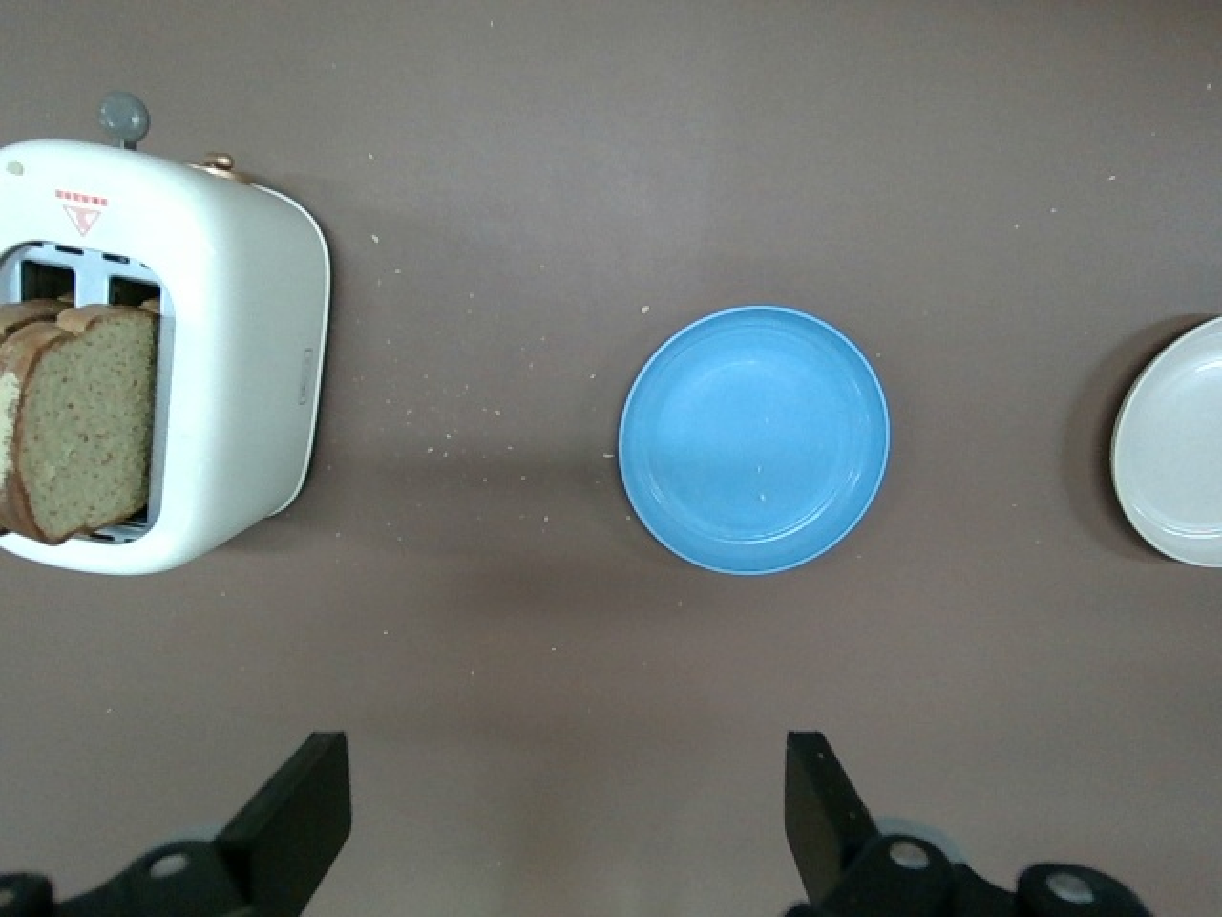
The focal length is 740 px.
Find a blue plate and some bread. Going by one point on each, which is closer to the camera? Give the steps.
Blue plate: pixel (753, 428), depth ~ 55.1 cm
Bread: pixel (79, 373), depth ~ 33.5 cm
Comparison: 33.5 < 55.1
Closer to the camera: bread
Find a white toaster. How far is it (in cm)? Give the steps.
Position in the image: (104, 224)
Edges: (165, 161), (165, 568)
Span in the image = 568 - 161 = 407 px
Real span ~ 21.1 cm
Depth = focal length * real span / span in the image = 740 * 21.1 / 407 = 38.4 cm
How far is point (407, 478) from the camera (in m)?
0.556
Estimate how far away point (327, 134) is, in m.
0.504
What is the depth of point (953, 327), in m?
0.550
